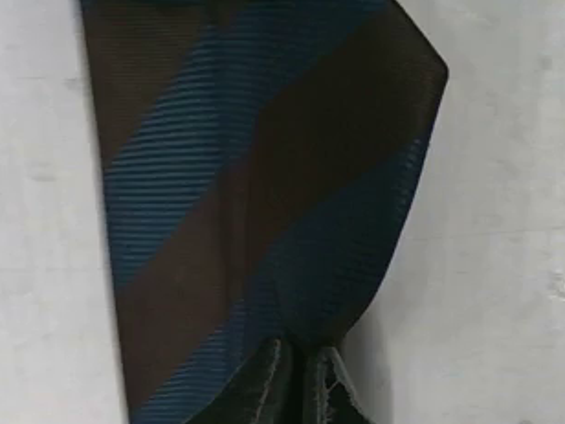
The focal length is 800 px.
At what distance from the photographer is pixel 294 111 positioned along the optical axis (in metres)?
0.157

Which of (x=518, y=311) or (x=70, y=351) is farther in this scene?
(x=70, y=351)

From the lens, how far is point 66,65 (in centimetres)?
16.9

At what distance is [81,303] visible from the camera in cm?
18.3

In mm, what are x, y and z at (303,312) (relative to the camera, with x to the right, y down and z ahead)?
(5, 21, 161)

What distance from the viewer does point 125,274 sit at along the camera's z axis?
0.585 feet

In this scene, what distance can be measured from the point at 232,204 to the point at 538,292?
67 mm

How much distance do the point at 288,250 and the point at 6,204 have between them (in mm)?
65

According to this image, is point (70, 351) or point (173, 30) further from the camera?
point (70, 351)

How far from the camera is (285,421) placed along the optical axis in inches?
4.51

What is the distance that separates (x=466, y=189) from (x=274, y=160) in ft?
0.130

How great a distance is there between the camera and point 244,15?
0.155 meters

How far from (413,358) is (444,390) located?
0.010m

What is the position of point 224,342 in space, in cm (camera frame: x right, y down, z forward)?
(-1.3, 2.9, 17.5)

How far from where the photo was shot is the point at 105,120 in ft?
0.555

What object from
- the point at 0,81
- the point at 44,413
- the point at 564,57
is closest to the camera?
the point at 564,57

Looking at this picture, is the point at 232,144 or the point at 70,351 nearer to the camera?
the point at 232,144

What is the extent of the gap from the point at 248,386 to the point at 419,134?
6.6cm

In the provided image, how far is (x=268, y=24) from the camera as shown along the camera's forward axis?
6.08 inches

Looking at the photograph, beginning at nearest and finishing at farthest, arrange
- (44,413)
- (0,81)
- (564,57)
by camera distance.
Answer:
(564,57) < (0,81) < (44,413)

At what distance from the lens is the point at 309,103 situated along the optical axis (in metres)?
0.156

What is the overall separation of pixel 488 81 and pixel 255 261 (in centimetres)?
5.9

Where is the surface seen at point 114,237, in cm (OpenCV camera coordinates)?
(-3.7, 0.6, 17.7)
